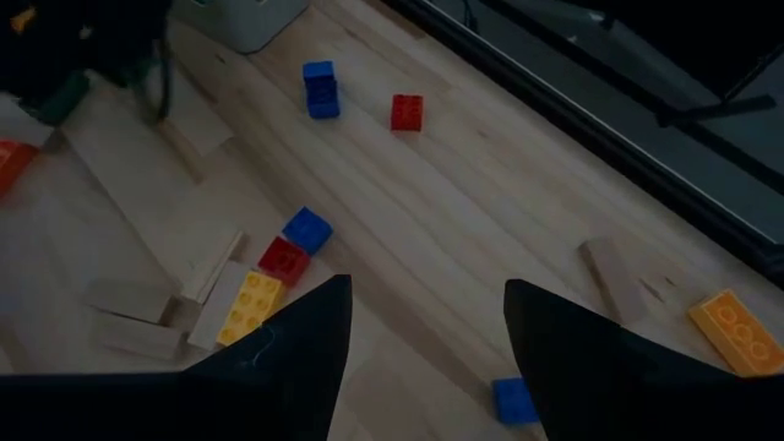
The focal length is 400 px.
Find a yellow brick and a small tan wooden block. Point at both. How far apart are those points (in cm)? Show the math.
Yellow brick: pixel (733, 330), depth ≈ 31.9 cm
Small tan wooden block: pixel (619, 289), depth ≈ 34.0 cm
Offset across the image ≈ 8.6 cm
Depth offset = 34.0 - 31.9 = 2.1 cm
Distance = √(offset across the image² + depth offset²) = √(8.6² + 2.1²) = 8.9 cm
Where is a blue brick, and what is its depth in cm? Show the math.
Position in the image: (309, 230)
Edge pixels: (292, 219), (324, 243)
Span in pixels = √((324 - 292)² + (243 - 219)²) = 40 px
Physical span ≈ 3.7 cm
Distance = focal length · physical span / span in pixels = 400 · 3.7 / 40 = 37.0 cm
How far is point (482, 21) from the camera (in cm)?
166.7
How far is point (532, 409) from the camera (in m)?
0.298
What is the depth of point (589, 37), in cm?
162.1
